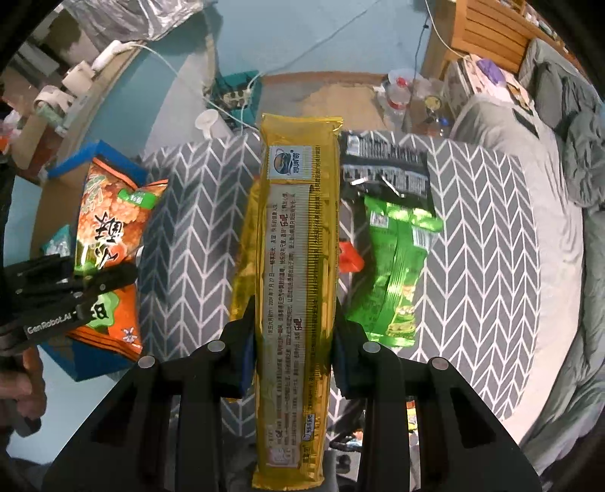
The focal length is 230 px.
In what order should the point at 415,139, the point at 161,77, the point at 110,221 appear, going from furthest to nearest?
the point at 161,77 → the point at 415,139 → the point at 110,221

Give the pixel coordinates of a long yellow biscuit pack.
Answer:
[295,265]

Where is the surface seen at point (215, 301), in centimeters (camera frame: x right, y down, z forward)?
(-8.6, 6.3, 24.6)

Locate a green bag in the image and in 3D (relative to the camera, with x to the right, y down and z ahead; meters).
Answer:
(397, 273), at (0.083, 0.022, 0.172)

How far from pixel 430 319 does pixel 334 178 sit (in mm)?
197

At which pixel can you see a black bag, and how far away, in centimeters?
(386, 167), 21.0 centimeters

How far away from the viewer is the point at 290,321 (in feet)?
0.295

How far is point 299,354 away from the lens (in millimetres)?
89

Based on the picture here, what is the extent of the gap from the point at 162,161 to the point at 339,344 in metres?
0.350

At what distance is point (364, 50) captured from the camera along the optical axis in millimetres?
849

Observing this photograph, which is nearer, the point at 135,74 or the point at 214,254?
the point at 214,254

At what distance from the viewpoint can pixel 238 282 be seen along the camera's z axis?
0.655ft

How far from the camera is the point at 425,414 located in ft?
0.171

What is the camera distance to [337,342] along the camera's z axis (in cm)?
8.6

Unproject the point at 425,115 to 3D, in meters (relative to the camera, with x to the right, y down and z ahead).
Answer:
(0.549, -0.537, 0.744)

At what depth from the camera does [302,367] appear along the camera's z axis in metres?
0.088

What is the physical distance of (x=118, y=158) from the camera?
0.780 feet

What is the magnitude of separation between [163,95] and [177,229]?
841 mm

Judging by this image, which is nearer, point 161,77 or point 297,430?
point 297,430

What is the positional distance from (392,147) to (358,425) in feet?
0.962
